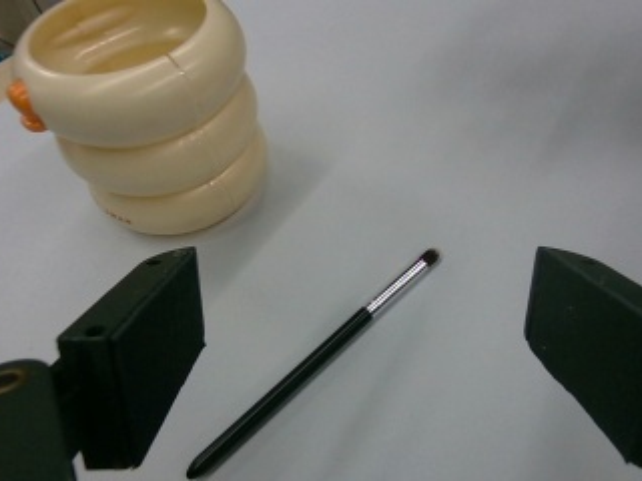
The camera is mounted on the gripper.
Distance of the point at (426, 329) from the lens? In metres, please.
0.205
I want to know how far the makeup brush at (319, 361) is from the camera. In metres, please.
0.198
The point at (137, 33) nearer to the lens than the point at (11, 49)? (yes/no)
Yes
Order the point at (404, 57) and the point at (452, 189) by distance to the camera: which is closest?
point at (452, 189)
